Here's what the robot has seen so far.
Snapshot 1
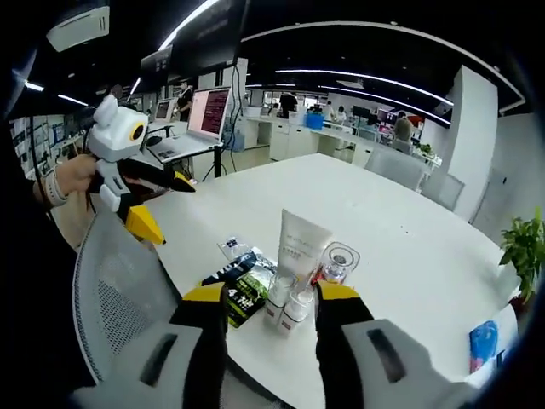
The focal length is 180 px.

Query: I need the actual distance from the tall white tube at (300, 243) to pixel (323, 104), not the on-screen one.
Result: 591.0 centimetres
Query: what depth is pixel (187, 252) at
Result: 35.3 centimetres
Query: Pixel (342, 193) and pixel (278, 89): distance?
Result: 584.1 centimetres
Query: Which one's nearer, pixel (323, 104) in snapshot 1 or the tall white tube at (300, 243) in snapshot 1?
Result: the tall white tube at (300, 243) in snapshot 1
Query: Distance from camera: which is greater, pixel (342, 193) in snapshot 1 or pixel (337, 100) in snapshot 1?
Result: pixel (337, 100) in snapshot 1
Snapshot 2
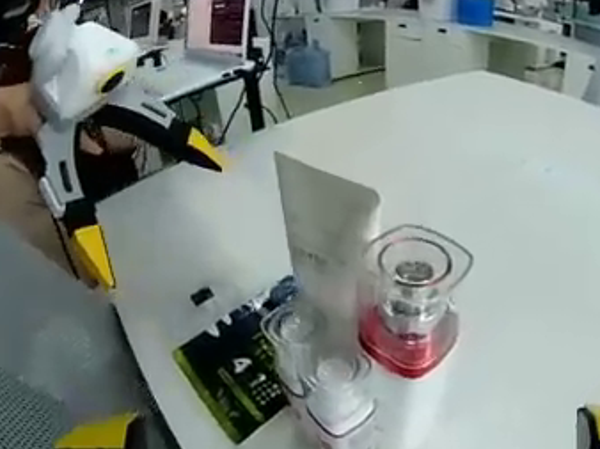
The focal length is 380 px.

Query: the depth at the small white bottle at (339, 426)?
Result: 15.7 centimetres
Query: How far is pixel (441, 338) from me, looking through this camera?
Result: 14.2 centimetres
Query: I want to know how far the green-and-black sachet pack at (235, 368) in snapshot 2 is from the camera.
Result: 28.8 centimetres
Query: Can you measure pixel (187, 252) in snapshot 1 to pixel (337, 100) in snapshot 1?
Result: 604.3 centimetres
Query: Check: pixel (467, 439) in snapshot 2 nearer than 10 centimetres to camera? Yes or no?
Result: no
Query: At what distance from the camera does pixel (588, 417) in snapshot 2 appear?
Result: 7.1 centimetres
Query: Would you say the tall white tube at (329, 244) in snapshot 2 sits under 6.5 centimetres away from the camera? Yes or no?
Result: no
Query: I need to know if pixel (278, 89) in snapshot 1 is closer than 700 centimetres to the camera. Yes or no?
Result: yes
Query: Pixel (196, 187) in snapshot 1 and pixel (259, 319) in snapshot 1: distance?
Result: 51.2 centimetres
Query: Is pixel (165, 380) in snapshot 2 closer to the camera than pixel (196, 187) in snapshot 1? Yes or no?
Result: yes
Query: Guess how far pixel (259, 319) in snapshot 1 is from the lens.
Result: 24.5 centimetres
